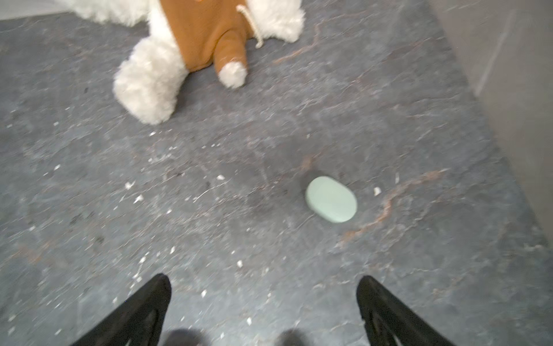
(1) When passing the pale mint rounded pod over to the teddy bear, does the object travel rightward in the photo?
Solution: no
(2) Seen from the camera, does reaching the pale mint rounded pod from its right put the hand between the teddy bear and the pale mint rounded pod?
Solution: no
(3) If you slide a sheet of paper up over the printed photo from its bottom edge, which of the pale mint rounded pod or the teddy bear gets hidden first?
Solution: the pale mint rounded pod
